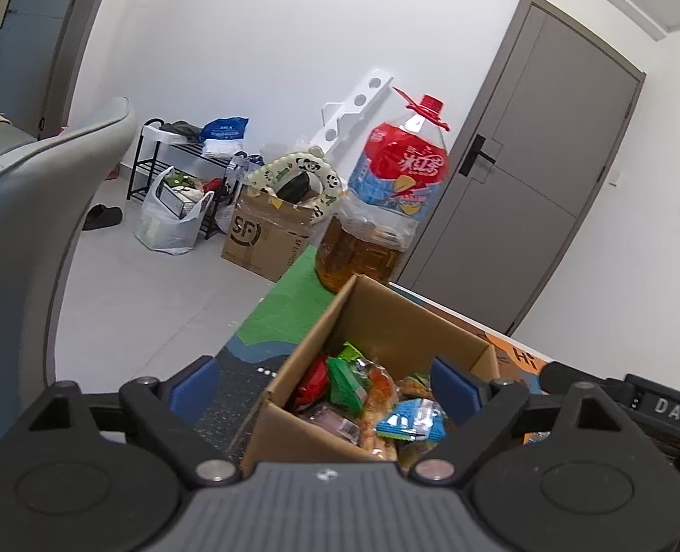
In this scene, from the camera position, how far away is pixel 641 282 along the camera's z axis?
116.5 centimetres

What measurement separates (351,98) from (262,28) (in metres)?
0.662

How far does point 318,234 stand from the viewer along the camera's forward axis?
1891 mm

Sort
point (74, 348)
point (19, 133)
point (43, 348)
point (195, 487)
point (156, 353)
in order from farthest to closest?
point (19, 133)
point (156, 353)
point (74, 348)
point (43, 348)
point (195, 487)

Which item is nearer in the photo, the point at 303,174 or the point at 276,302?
the point at 276,302

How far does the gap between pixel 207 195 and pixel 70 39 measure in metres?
1.604

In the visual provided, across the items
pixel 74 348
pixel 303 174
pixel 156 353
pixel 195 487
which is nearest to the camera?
pixel 195 487

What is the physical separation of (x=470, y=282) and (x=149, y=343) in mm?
1672

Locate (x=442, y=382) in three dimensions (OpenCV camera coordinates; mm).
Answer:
(39, 40, 134)

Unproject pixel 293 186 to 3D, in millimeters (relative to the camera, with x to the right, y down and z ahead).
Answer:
(-212, -410, 1666)

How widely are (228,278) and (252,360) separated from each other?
149.0cm

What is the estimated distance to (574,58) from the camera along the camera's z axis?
4.793 ft

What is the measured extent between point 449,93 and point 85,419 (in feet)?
6.513

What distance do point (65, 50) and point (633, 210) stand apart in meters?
3.399

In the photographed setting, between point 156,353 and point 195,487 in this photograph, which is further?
point 156,353

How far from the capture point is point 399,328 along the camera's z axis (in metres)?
0.356

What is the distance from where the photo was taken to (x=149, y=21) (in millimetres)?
1708

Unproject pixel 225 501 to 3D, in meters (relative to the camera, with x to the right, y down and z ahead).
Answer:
(-0.018, 0.036, 0.050)

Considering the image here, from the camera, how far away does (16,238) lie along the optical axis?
0.211 metres

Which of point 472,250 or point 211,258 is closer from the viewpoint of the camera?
point 211,258

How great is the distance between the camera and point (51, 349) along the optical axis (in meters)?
0.460

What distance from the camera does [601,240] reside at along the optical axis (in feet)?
5.102

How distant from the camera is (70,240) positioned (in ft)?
1.170
